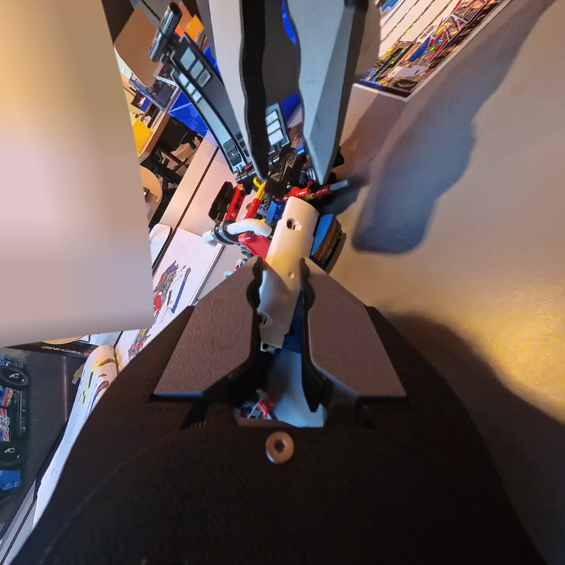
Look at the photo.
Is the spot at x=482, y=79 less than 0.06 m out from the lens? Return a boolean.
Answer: false
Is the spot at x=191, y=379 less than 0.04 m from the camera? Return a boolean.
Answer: false
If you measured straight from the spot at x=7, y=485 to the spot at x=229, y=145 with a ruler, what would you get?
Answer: 0.713 m
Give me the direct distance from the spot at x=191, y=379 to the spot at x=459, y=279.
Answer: 0.129 m
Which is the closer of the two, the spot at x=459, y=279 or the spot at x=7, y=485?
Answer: the spot at x=459, y=279
